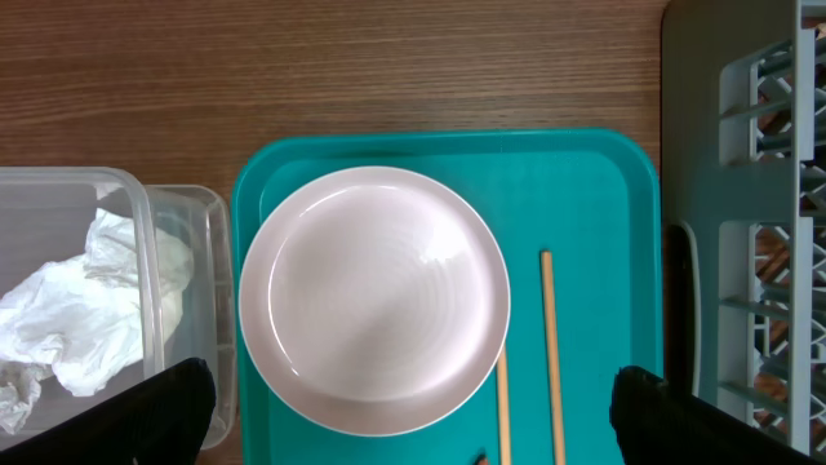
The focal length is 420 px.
The plate located at 374,299 is roughly 185 millimeters across.
